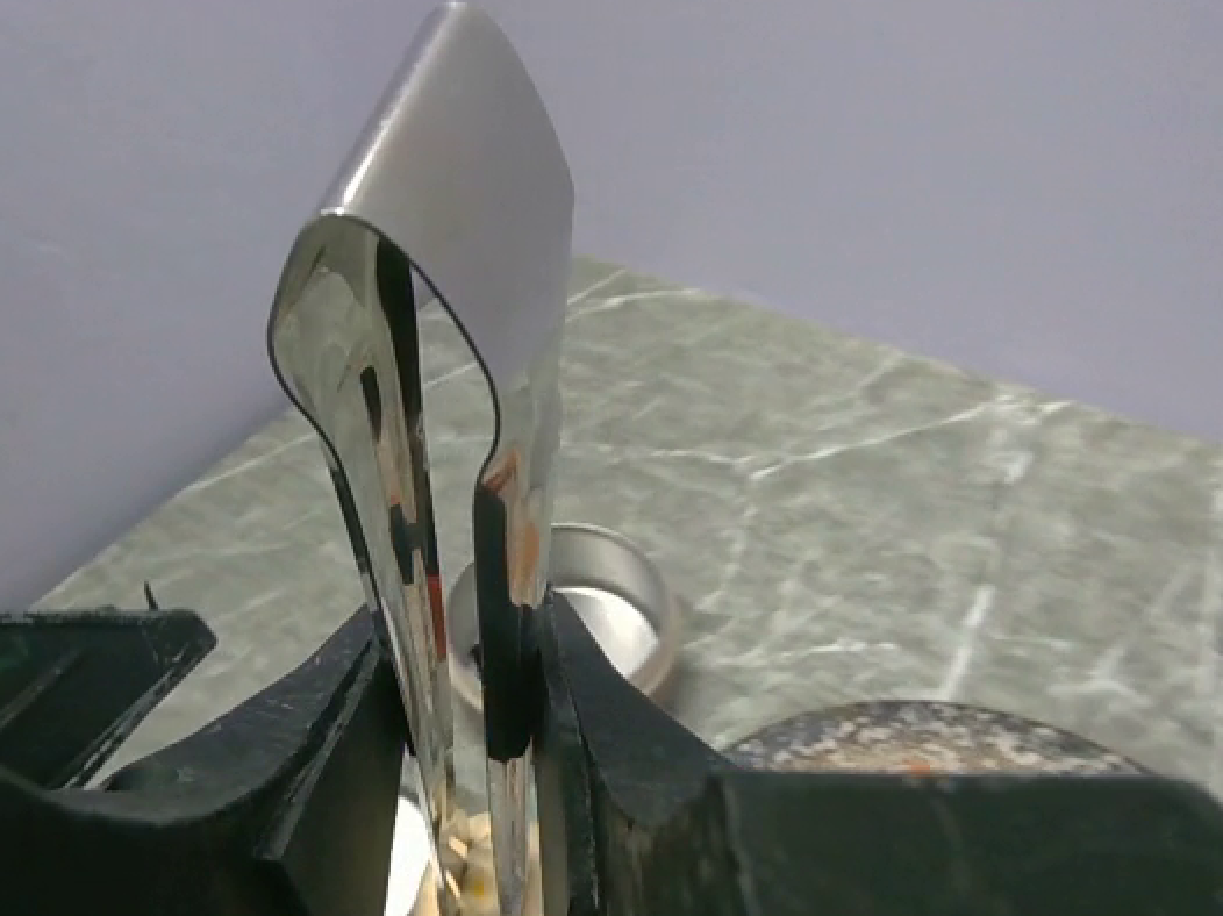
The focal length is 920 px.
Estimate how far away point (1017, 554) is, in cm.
48.6
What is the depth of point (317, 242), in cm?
8.5
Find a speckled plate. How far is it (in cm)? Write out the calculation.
Position in the image: (945, 738)
Endpoints: (754, 734), (1087, 740)
Size in the image = sqrt((1087 - 754)^2 + (740 - 734)^2) = 333 px
Actual size: about 13.8 cm
Depth = focal length * actual size / size in the image = 920 * 13.8 / 333 = 38.1 cm
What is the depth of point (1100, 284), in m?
0.518
